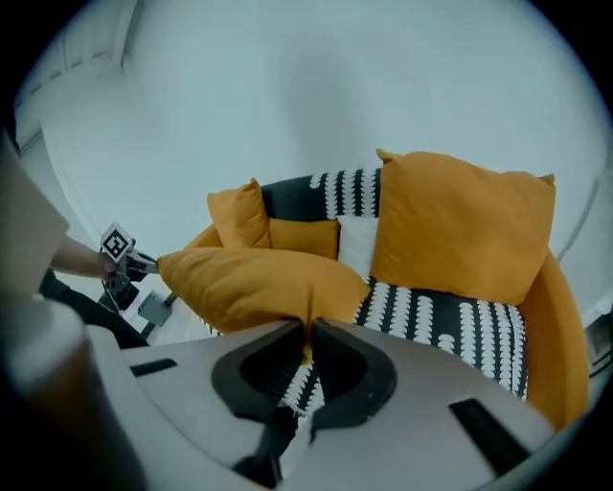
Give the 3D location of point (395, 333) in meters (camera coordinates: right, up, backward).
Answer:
(0.222, -0.221, -0.300)

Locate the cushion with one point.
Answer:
(254, 283)

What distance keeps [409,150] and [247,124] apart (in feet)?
2.144

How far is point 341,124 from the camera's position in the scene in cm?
38.6

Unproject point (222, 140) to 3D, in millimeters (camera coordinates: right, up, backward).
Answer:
(-458, 569, -613)

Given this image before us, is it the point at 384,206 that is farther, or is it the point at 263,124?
the point at 263,124

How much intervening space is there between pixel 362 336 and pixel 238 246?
29.63 inches

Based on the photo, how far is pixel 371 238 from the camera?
0.441 m

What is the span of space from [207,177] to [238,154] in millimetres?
471

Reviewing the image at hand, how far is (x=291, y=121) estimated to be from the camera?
0.441 m

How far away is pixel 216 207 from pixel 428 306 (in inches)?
40.12

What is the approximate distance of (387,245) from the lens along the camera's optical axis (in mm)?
352

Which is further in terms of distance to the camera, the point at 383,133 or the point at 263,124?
the point at 263,124

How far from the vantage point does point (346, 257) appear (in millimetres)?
498

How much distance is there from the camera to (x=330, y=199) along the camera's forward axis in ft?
1.691

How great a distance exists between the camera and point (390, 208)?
1.043 ft

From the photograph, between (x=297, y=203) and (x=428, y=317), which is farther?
(x=297, y=203)

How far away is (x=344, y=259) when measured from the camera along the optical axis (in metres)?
0.505
